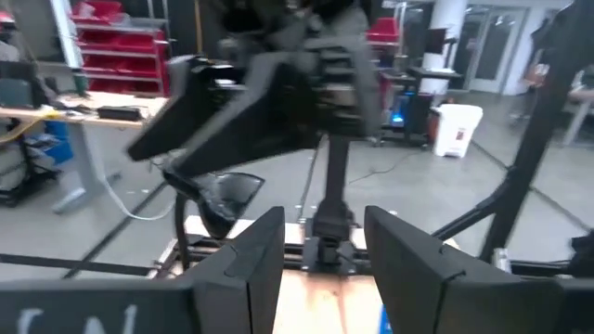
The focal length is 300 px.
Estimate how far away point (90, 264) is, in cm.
181.7
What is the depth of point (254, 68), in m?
0.16
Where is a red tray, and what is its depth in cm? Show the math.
Location: (94, 40)
Endpoints: (78, 39), (116, 41)
Apparent size = √((116 - 78)² + (41 - 39)²) = 38 px
Real size ≈ 52.8 cm
Distance from the camera = focal length · real size / apparent size = 300 · 52.8 / 38 = 416.8 cm
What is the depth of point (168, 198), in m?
2.56
